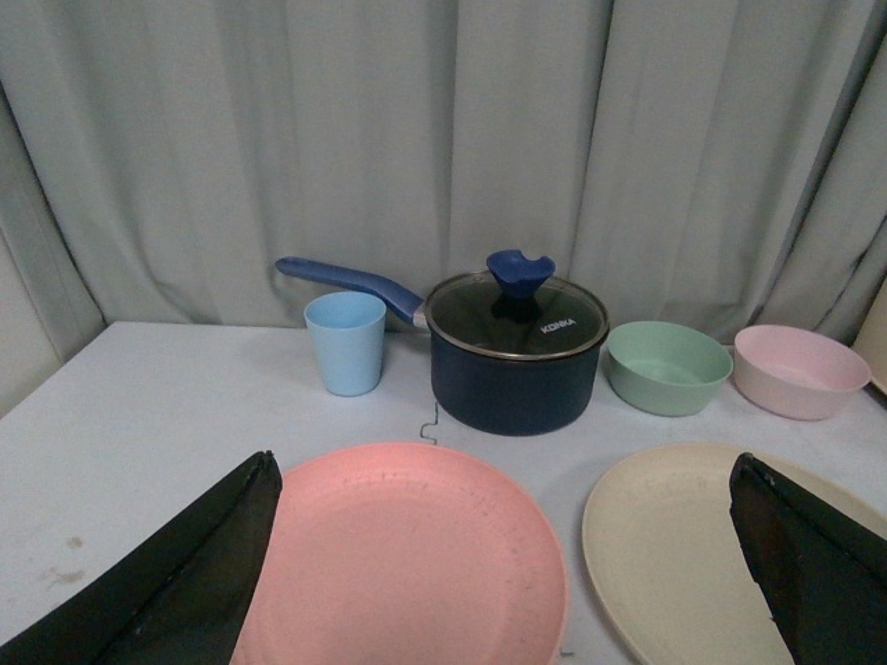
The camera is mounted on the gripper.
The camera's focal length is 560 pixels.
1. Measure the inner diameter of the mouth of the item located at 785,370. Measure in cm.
11.9 cm
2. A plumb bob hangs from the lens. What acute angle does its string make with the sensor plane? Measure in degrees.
31 degrees
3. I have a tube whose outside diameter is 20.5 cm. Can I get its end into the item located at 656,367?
no
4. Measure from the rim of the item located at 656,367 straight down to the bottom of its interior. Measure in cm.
4.1 cm
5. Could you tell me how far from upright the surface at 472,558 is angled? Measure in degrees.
84 degrees
